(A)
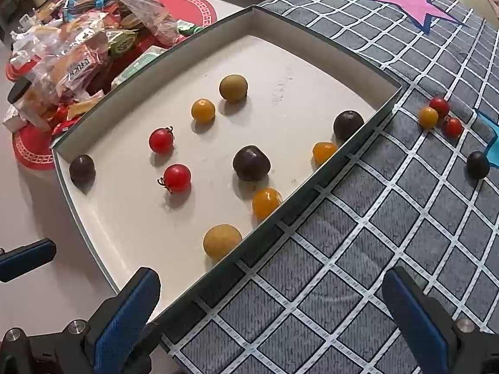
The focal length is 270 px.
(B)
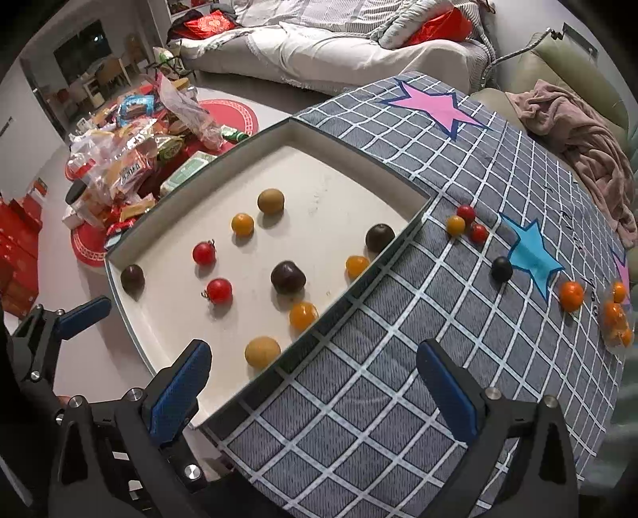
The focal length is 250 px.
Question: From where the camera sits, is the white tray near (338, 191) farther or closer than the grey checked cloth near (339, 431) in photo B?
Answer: farther

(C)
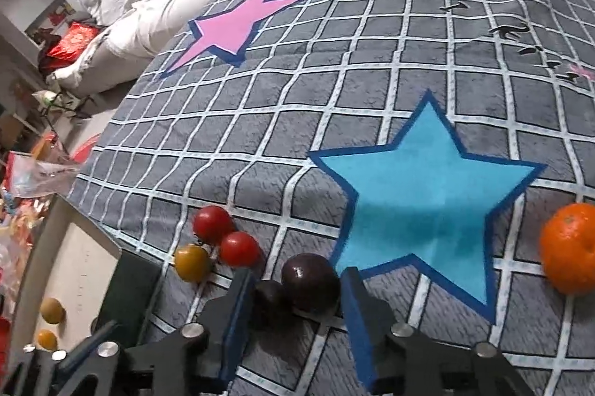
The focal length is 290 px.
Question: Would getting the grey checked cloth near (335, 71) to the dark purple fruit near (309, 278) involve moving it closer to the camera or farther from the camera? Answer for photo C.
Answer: closer

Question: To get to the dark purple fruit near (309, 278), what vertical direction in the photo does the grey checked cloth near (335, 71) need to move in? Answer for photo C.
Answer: down

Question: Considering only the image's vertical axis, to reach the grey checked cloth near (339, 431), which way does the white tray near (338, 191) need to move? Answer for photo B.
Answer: down

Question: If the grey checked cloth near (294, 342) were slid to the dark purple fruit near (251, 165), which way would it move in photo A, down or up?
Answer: up

